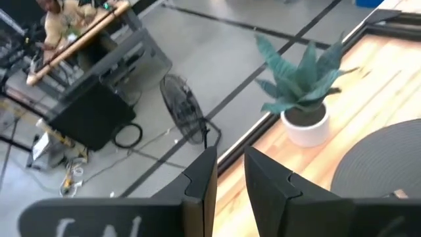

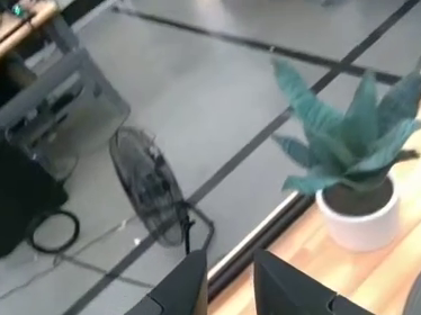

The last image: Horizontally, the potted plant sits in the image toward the right.
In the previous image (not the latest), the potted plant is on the right.
